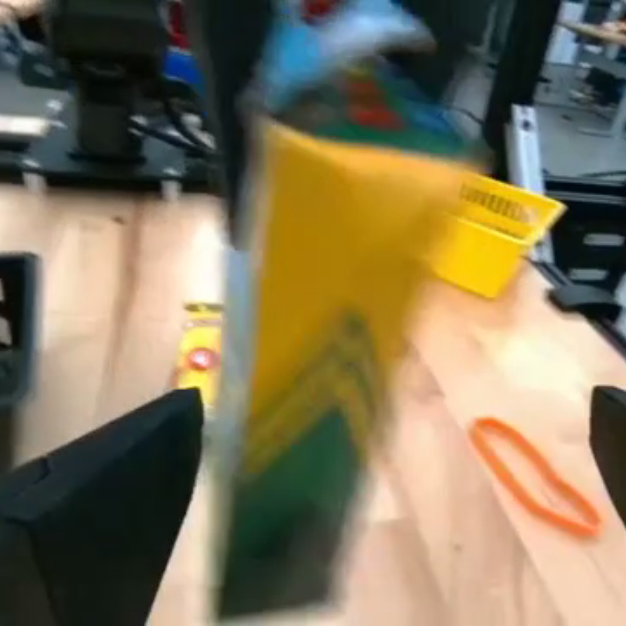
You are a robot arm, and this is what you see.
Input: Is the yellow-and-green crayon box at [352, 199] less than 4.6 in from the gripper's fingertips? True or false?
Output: True.
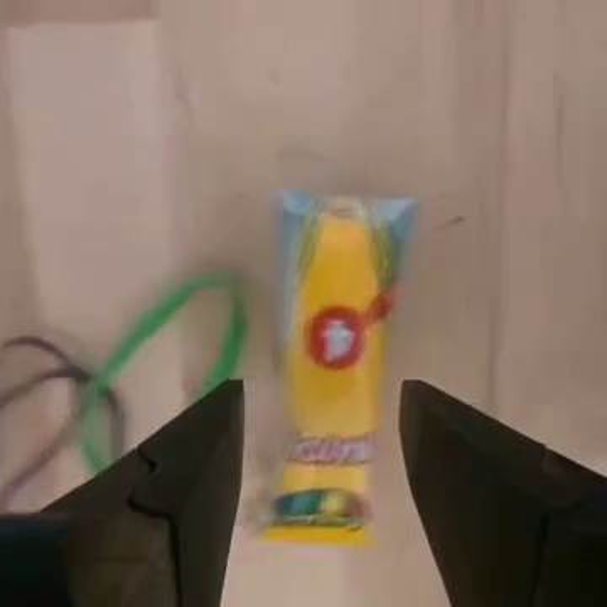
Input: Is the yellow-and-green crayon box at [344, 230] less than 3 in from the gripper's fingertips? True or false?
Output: True.
